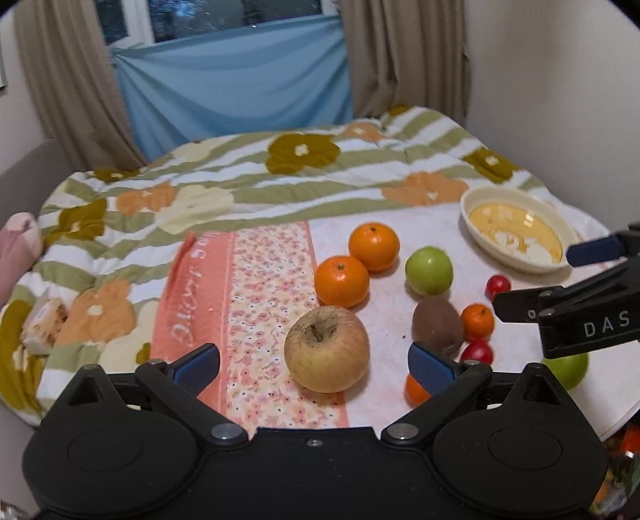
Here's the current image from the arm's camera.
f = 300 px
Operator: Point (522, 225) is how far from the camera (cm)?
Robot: I'd say 37.8 centimetres.
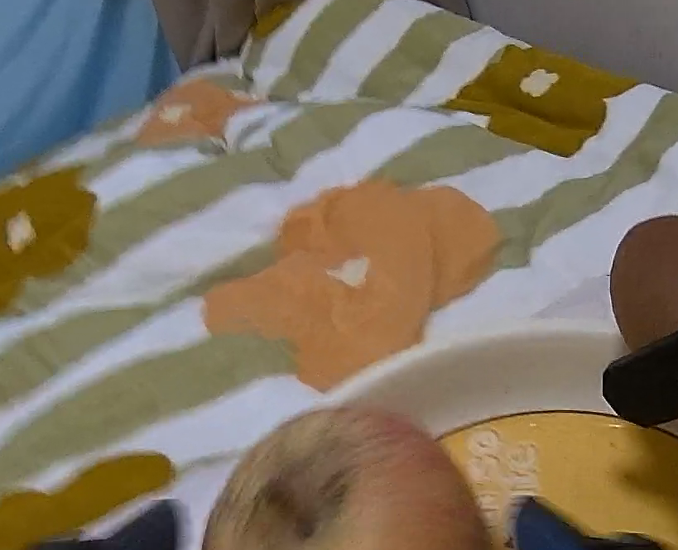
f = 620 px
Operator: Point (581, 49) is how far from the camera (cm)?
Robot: I'd say 101.9 centimetres.
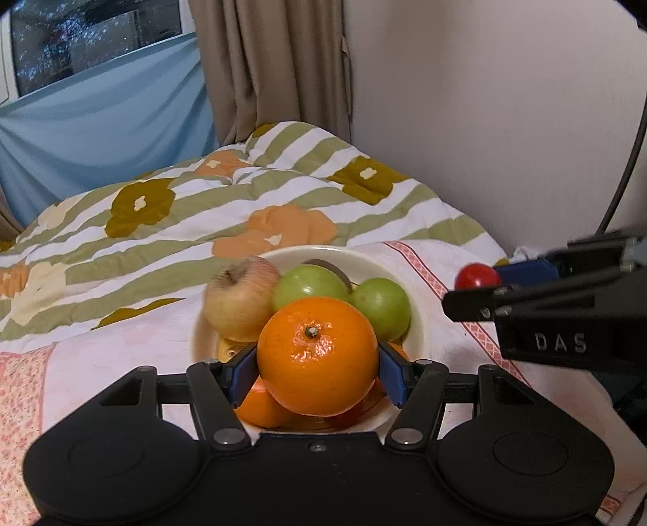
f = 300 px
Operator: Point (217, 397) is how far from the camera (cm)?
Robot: I'd say 7.9 centimetres.
